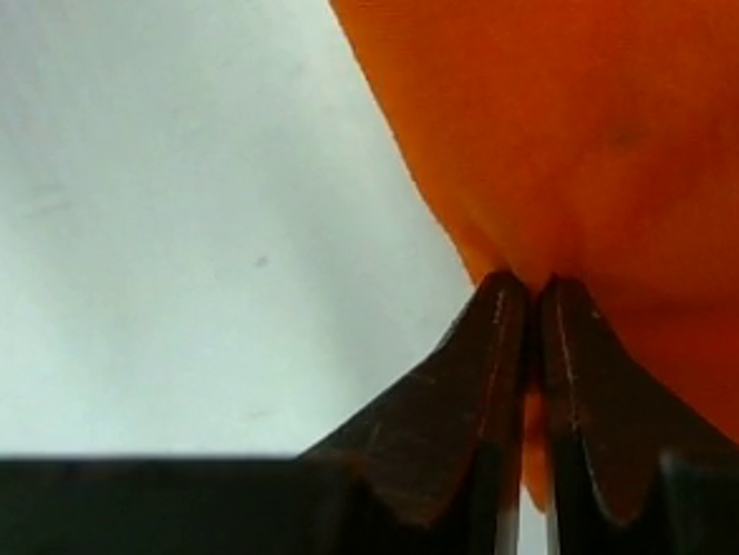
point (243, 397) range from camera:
176mm.
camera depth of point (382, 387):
168mm.
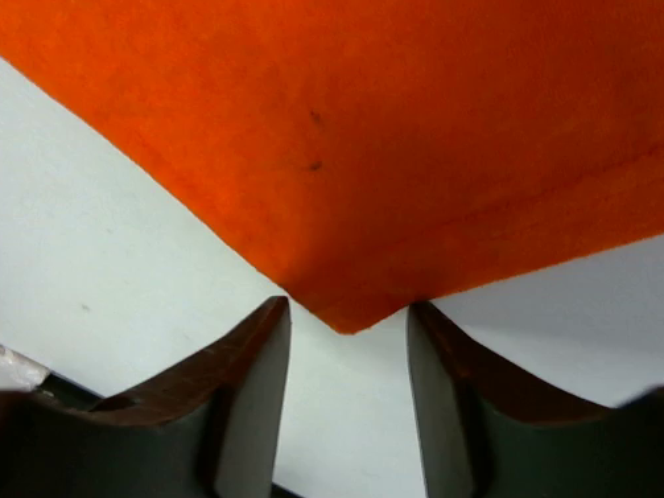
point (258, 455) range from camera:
99mm.
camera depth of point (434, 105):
95mm.
